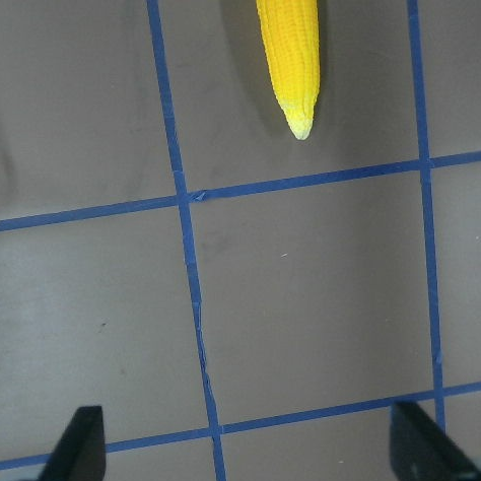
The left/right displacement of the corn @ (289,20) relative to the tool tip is 52 millimeters to the right.
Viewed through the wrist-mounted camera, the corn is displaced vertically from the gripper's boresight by 218 millimeters up.
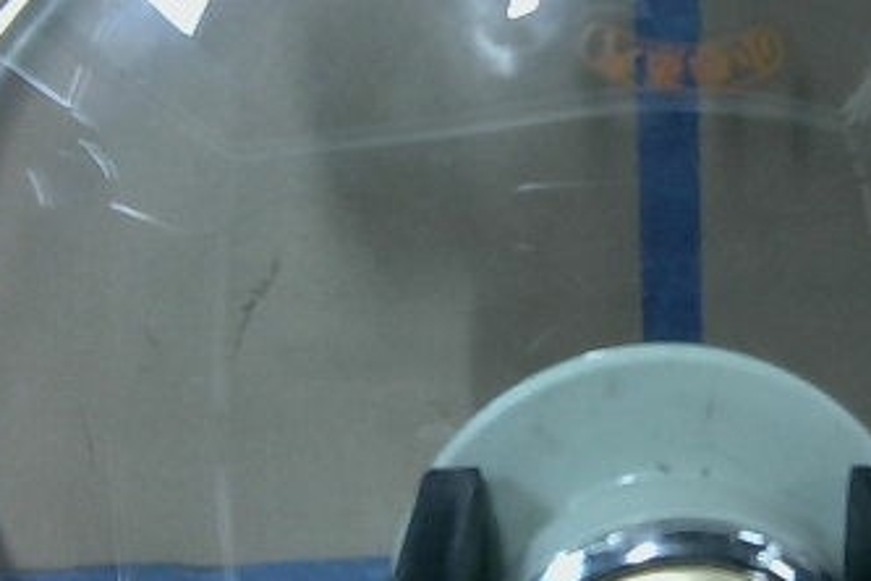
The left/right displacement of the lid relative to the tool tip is 20 millimeters to the left.
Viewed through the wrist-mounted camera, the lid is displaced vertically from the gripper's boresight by 64 millimeters up.
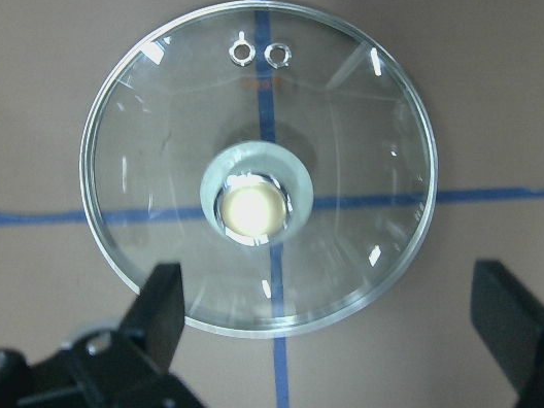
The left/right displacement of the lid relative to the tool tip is 35 millimeters to the left.
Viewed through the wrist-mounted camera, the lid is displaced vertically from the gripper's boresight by 13 millimeters up.
